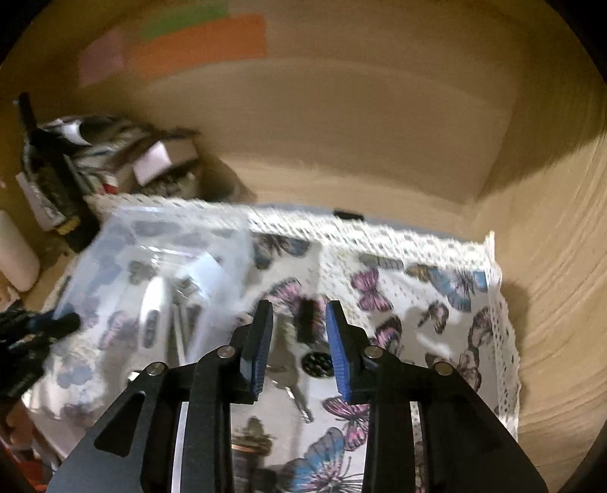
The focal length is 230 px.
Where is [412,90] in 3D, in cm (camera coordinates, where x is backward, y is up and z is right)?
(-19.6, 18.4, 13.1)

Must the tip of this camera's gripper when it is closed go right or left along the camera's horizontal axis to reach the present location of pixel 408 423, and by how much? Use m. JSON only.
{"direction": "right", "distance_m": 0.028}

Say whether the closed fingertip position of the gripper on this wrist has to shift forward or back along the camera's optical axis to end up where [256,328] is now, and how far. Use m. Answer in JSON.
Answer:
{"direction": "back", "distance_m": 0.039}

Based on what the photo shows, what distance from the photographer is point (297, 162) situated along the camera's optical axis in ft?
1.005

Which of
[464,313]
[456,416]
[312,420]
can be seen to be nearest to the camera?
[456,416]

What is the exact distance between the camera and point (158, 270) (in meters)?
0.244

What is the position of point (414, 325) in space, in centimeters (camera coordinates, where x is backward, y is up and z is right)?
(-20.9, -7.6, 11.9)

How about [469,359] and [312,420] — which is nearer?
[312,420]

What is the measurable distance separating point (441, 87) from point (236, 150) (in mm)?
287

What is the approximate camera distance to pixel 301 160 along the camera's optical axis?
0.304 metres

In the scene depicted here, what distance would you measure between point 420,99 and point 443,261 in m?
0.199

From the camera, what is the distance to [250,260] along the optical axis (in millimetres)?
245

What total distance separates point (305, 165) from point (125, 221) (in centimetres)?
27.4

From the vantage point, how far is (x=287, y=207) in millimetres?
343

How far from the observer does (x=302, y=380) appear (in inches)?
7.05

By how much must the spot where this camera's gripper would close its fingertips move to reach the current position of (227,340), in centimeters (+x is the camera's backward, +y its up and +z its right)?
(-6.9, -4.5, -6.6)

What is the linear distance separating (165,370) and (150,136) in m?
0.361

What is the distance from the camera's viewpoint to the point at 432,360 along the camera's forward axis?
7.22 inches

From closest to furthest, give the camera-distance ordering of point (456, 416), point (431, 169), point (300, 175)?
1. point (456, 416)
2. point (431, 169)
3. point (300, 175)

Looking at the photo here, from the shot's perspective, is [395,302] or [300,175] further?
[300,175]

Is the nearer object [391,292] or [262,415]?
[262,415]

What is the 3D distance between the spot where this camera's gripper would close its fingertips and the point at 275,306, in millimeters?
100

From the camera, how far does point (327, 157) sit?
11.50 inches

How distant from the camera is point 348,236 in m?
0.273

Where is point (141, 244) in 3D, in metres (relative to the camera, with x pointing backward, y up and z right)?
(-0.265, 0.009, -0.211)

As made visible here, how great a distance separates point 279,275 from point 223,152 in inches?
8.07

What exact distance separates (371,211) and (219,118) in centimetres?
26.0
